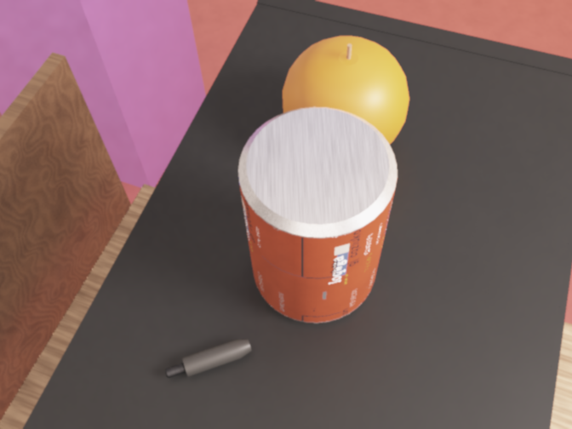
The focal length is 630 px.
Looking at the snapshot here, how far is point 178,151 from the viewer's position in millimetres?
432

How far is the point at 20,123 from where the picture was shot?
803mm

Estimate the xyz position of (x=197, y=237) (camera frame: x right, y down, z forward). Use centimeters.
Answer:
(-5.6, 1.4, 39.7)

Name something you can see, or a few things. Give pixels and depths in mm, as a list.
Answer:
- plug (210,357): 346 mm
- can (316,210): 277 mm

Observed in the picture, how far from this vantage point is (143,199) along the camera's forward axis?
3.392 ft

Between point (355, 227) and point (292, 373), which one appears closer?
point (355, 227)

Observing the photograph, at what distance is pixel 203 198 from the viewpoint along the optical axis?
412 millimetres

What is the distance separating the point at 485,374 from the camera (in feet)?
1.14

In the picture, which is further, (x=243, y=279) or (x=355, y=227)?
(x=243, y=279)

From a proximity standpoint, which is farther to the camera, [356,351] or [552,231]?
[552,231]

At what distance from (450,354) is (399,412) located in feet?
0.15

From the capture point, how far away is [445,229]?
0.40 m

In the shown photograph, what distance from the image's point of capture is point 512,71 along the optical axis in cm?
46.3

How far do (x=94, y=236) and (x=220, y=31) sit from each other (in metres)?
1.61

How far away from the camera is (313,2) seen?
50.6cm

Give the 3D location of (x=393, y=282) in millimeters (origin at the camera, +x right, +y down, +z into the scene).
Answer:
(65, 41, 378)

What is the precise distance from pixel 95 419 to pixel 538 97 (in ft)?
1.19

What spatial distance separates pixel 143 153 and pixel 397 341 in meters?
1.70
